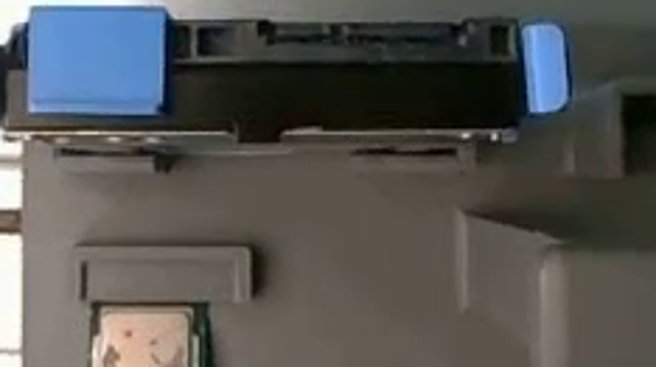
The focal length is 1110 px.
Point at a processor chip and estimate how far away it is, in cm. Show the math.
Pixel: (149, 343)
Edges: (91, 358), (200, 358)
Apparent span = 200 - 91 = 109 px
Real span: about 3.5 cm
Distance = focal length * real span / apparent span = 1110 * 3.5 / 109 = 35.6 cm
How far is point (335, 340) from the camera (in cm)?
35.8
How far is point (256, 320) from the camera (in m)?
0.36
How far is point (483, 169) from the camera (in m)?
0.36
